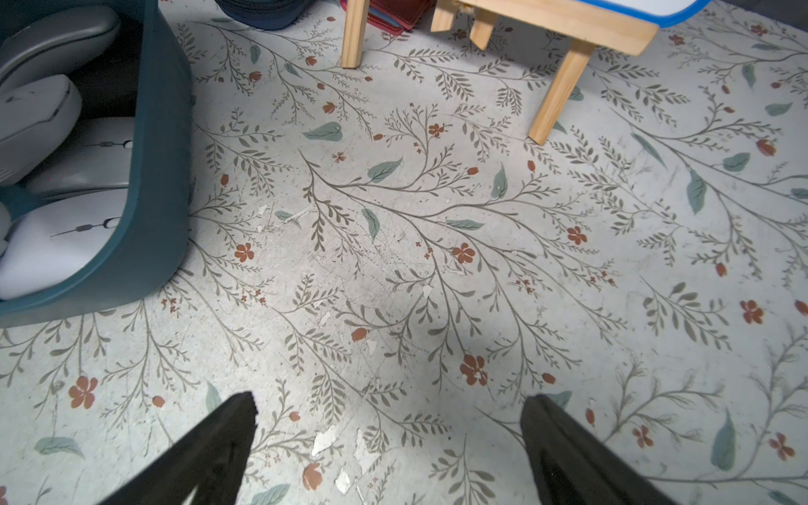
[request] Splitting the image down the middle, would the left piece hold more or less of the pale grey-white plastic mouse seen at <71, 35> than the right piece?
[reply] more
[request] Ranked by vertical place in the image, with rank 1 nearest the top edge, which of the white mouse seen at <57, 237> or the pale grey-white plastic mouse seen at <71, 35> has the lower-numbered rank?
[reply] the pale grey-white plastic mouse
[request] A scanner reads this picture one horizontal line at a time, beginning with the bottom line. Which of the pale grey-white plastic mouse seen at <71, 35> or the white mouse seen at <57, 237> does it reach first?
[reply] the white mouse
